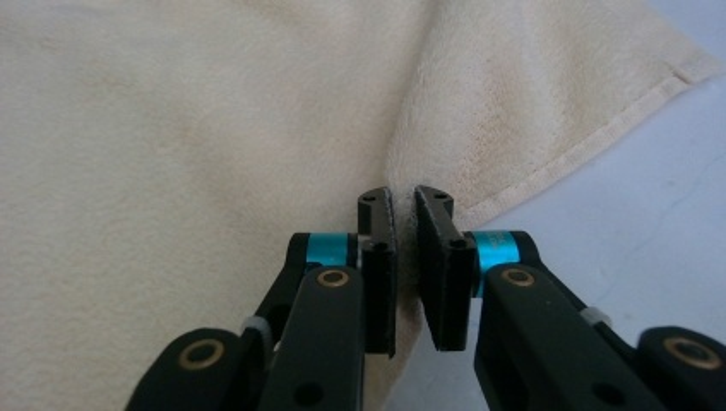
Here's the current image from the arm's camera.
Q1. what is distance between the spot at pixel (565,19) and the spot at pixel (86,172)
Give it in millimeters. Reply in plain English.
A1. The actual distance between the spot at pixel (565,19) and the spot at pixel (86,172) is close to 175 millimeters.

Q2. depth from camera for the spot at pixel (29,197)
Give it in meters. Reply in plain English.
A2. In this image, the depth of the spot at pixel (29,197) is roughly 0.124 meters.

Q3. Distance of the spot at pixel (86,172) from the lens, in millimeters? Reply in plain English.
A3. From the viewpoint of this photo, the spot at pixel (86,172) is 126 millimeters away.

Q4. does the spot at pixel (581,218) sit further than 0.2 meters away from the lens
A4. no

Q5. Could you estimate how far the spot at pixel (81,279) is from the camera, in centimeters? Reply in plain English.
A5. The camera sees the spot at pixel (81,279) at a depth of 11.3 centimeters.

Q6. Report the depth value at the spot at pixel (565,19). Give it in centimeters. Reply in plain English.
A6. The distance from the camera to the spot at pixel (565,19) is 13.1 centimeters.

